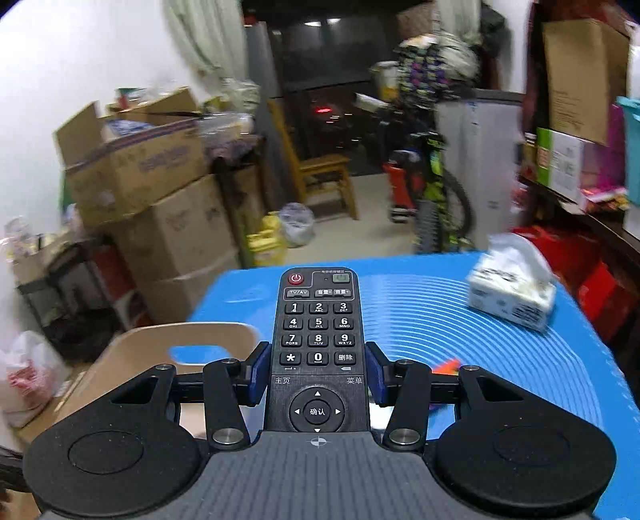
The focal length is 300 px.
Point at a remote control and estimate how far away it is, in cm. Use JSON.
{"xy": [316, 391], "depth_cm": 10.4}
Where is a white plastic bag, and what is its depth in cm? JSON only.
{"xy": [296, 217], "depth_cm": 183.6}
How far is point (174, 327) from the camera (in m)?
0.31
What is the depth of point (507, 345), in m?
0.34
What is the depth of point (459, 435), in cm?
5.3
